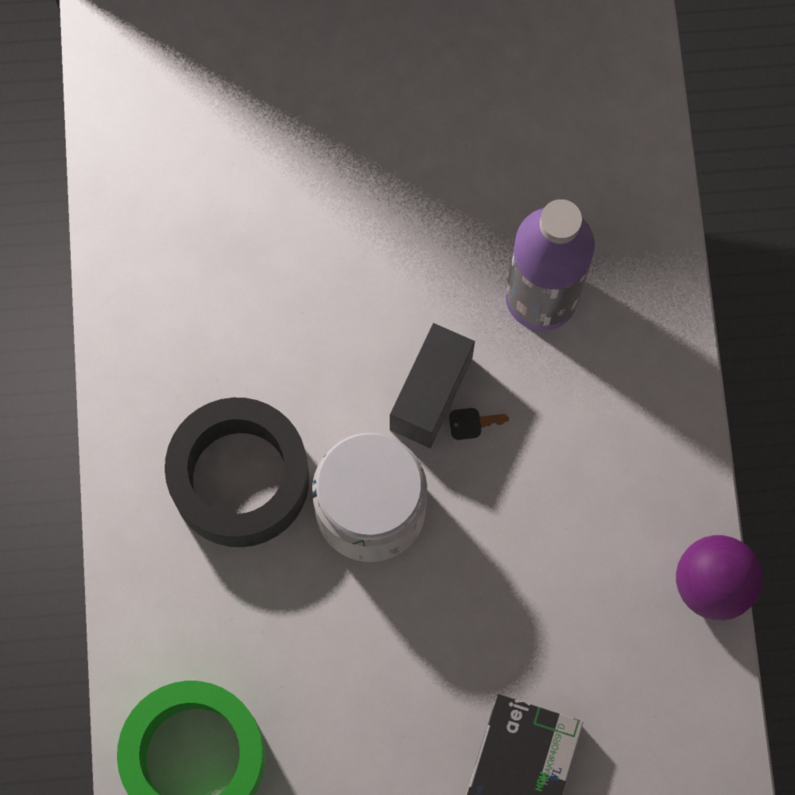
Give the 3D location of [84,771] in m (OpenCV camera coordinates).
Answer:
(-0.363, 0.434, 2.308)

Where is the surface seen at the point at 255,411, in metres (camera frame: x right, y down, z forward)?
(-0.112, 0.011, 1.567)

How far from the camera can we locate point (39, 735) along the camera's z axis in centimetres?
231.8

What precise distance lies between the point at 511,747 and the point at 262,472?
0.30 metres

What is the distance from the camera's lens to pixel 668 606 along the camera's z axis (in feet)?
5.18

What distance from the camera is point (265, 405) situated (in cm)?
156.8

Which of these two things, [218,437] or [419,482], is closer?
[419,482]

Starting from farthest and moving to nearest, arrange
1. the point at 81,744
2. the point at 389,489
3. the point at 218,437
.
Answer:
the point at 81,744
the point at 218,437
the point at 389,489

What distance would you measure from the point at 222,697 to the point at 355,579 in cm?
14.8

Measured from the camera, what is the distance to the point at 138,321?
64.36 inches

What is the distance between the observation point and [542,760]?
1.52m

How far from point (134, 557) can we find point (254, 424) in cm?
14.5

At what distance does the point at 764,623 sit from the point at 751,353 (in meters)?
0.33

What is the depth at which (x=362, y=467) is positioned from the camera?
4.947 ft

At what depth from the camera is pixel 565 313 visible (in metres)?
1.60

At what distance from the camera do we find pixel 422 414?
156.1cm

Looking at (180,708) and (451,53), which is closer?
(180,708)
